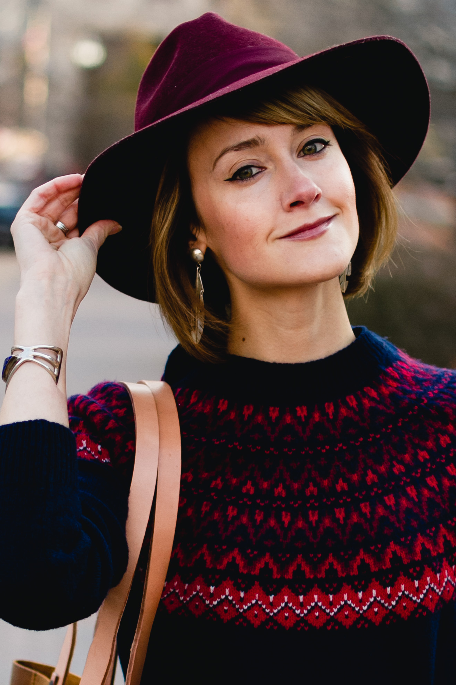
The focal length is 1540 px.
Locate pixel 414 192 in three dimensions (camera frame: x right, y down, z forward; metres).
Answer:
(1.92, -1.55, 16.13)

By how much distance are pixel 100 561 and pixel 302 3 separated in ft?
39.5

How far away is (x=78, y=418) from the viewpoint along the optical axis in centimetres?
196

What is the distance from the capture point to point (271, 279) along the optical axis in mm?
1972

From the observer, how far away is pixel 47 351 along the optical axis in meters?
1.91

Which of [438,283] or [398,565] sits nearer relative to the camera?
[398,565]

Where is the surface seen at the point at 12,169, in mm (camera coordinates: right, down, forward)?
(-9800, -7808, 71079)

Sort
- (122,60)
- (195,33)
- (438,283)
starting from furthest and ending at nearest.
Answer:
(122,60), (438,283), (195,33)

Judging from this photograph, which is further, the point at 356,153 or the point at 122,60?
the point at 122,60

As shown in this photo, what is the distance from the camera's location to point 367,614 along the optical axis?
6.00 ft

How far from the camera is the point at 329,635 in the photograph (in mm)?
1823

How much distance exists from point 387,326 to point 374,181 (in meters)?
9.54

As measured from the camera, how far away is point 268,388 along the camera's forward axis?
198 cm

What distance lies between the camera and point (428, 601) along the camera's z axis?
185cm

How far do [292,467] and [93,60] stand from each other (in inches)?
1148

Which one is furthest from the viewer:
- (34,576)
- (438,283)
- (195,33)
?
(438,283)

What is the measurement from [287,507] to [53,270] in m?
0.44

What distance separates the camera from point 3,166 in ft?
244

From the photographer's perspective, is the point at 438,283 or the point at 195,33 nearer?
the point at 195,33

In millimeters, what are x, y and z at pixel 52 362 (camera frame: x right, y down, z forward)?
(-216, 24, 1903)

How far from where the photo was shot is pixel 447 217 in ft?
69.0

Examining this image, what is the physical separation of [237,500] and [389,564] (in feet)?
0.66

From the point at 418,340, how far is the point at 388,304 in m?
0.91
